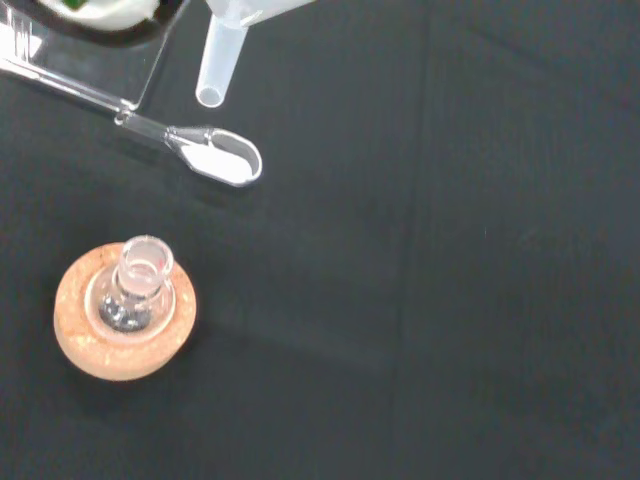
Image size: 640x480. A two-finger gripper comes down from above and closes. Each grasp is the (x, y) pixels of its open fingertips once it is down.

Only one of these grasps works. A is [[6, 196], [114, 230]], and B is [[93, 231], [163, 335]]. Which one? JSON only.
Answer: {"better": "B", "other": "misses"}

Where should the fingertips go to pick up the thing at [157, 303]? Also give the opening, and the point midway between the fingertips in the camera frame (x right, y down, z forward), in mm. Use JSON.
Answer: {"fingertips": [[92, 246], [193, 278]], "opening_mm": 57, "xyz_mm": [-100, 12, 343]}

